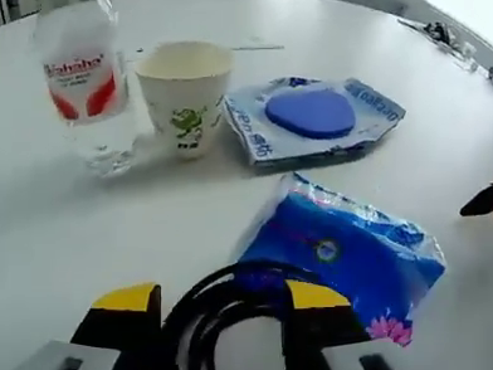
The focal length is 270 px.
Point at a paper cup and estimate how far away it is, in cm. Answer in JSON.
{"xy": [185, 96], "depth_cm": 16.7}
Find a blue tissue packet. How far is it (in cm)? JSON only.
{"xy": [346, 253], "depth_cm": 14.7}
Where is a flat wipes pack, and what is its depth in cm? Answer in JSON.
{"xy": [311, 118], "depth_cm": 25.1}
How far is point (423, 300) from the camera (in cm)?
14.1
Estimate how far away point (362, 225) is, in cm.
15.2
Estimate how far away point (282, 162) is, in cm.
22.6
